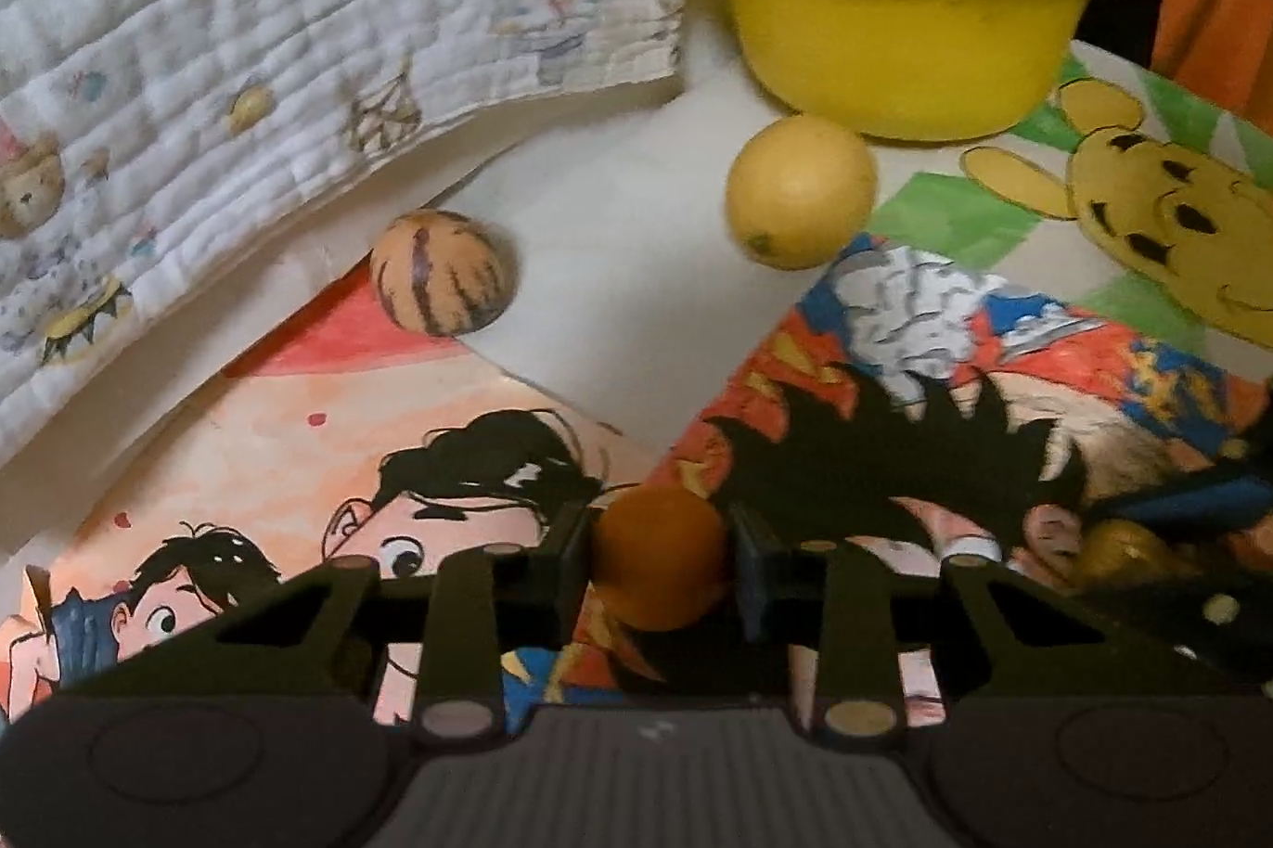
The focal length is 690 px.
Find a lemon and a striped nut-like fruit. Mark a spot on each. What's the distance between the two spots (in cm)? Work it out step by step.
Lemon: pixel (803, 179), depth ~ 23.3 cm
Striped nut-like fruit: pixel (443, 280), depth ~ 23.9 cm
Offset across the image ~ 13.3 cm
Depth offset = 23.9 - 23.3 = 0.6 cm
Straight-line distance = sqrt(offset across the image**2 + depth offset**2) = sqrt(13.3**2 + 0.6**2) = 13.3 cm
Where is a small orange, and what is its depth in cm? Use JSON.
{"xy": [660, 548], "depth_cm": 14.8}
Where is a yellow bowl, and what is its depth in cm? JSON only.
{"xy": [892, 54], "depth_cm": 25.7}
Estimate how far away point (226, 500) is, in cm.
21.6
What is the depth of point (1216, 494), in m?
0.12
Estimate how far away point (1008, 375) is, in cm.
21.2
